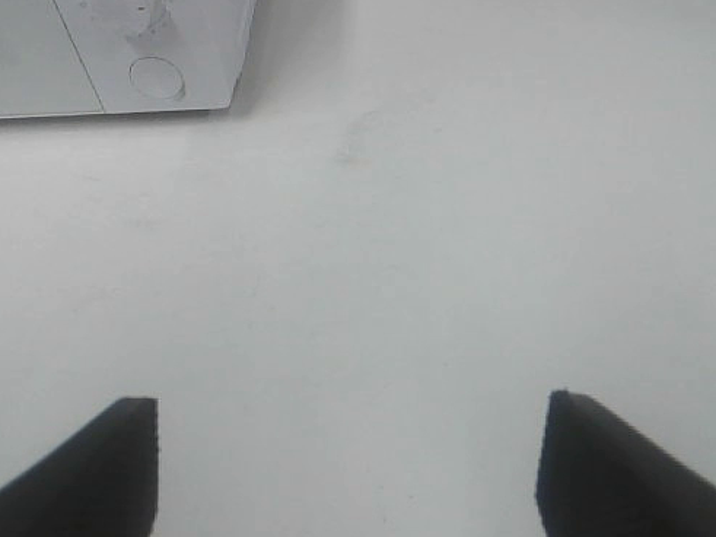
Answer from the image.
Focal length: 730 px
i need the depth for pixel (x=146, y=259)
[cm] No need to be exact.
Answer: roughly 45 cm
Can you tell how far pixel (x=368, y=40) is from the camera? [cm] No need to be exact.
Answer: roughly 57 cm
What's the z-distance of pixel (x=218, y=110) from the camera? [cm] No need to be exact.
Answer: roughly 53 cm
